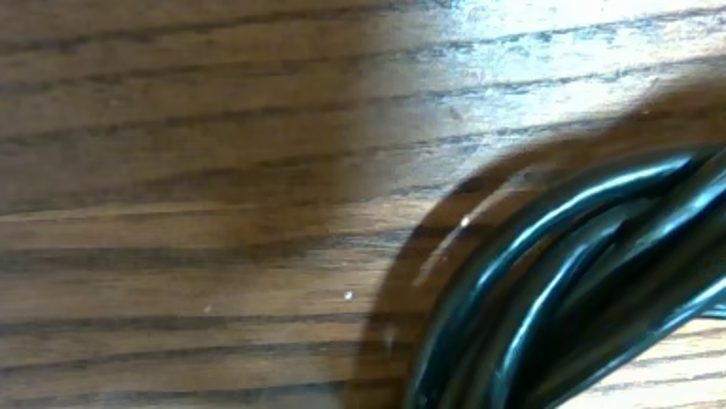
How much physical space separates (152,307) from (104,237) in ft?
0.037

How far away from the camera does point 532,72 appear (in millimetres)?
78

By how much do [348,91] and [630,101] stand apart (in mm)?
38

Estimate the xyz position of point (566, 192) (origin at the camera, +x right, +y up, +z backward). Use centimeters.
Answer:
(2.6, 0.2, -7.7)

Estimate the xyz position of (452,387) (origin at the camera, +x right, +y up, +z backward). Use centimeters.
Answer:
(1.2, -2.5, -8.1)

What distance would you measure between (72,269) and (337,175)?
3.6 cm

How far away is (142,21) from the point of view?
74 millimetres

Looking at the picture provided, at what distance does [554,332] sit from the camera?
80 mm

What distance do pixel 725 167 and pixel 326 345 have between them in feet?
0.195

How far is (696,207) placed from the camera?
7.3 cm

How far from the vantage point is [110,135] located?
0.078 metres

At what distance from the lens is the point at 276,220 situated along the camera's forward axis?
0.272ft

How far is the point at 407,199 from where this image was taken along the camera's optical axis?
83 mm

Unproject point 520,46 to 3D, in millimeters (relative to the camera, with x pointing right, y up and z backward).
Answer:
(20, 20, -77)

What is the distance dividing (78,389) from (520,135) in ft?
0.230

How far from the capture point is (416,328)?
0.090 meters

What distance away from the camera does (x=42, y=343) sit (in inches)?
3.43
